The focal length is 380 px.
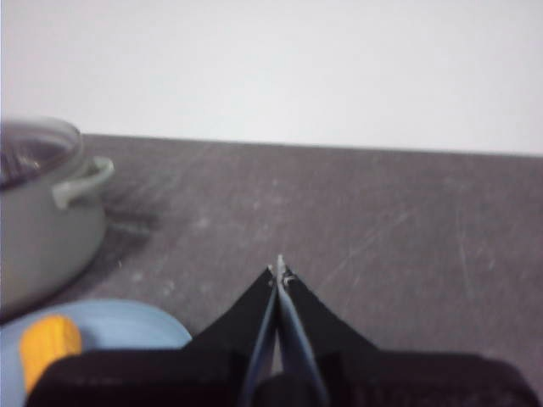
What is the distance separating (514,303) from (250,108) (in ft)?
1.862

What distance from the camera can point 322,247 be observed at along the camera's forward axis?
468 millimetres

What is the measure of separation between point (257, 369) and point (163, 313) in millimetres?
279

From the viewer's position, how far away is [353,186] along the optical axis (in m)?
0.613

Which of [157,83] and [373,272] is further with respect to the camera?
[157,83]

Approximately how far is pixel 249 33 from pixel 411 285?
532 mm

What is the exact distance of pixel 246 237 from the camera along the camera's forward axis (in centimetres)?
48.7

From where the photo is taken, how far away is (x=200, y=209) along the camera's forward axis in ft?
1.810

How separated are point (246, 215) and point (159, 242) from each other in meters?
0.123

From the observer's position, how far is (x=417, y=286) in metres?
0.405

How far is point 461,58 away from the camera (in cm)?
66.4

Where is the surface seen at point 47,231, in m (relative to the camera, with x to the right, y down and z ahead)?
(-0.205, 0.026, 0.343)

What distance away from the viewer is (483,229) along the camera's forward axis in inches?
19.73

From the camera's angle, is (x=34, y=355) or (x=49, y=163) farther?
(x=49, y=163)

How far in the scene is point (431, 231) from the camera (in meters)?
0.499

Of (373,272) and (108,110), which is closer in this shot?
(373,272)

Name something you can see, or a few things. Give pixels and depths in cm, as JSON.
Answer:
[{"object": "steamer", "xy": [42, 230], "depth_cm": 33.9}, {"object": "corn", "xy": [50, 343], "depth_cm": 28.7}, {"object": "plate", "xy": [128, 326], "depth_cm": 34.3}]

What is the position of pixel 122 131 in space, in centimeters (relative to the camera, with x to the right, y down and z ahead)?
(-33.9, -15.6, 83.6)
